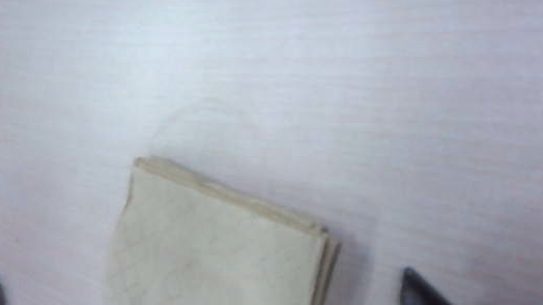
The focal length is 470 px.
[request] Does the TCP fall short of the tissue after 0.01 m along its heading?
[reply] yes
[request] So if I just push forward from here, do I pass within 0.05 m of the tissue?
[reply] yes
